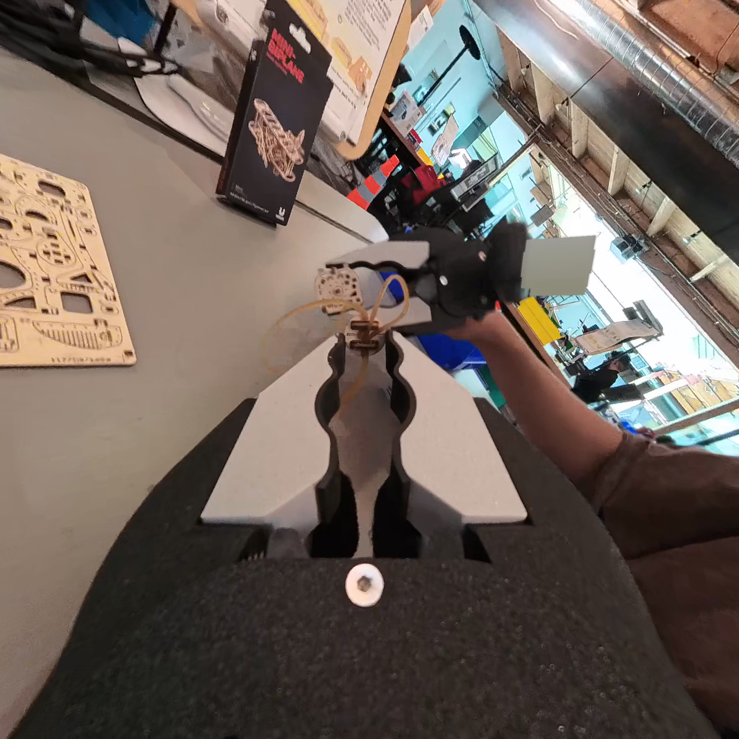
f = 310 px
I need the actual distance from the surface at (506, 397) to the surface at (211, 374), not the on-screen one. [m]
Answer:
about 0.346 m
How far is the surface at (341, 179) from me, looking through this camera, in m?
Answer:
about 3.447 m
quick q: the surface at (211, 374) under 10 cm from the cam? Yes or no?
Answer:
no
